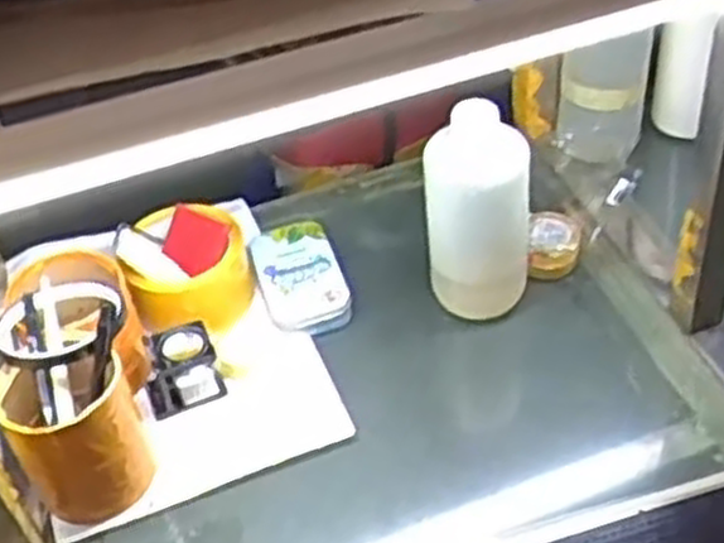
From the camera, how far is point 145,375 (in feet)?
2.532

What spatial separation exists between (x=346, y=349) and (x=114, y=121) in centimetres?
31.0

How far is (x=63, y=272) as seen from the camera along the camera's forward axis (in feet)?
2.426

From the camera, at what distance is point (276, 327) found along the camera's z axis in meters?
0.793

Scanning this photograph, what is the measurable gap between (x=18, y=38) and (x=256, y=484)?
0.339 m

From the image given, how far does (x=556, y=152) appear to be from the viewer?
89.5 cm

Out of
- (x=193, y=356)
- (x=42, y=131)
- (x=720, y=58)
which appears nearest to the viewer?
(x=42, y=131)

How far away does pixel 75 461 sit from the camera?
2.107 ft

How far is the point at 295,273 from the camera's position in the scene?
0.822m

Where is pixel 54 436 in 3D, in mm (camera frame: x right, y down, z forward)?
(-190, 102, 626)

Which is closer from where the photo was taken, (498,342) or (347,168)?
(498,342)

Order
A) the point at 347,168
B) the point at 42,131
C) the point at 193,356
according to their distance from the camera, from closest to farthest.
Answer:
the point at 42,131
the point at 193,356
the point at 347,168

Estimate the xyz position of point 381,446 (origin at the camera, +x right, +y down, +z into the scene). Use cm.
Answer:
(1.4, 12.6, 72.1)

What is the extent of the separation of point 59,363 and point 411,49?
1.003 feet

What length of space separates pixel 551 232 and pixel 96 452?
39.0 cm

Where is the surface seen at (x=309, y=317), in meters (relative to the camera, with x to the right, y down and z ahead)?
(-0.041, 0.036, 0.797)

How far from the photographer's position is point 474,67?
1.932 ft

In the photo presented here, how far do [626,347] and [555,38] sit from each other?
279 millimetres

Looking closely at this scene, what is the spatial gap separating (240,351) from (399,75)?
1.001 ft

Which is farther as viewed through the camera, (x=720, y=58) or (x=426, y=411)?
(x=426, y=411)

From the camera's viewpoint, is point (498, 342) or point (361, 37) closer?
point (361, 37)

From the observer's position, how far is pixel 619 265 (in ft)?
2.671

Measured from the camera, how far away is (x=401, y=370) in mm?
776
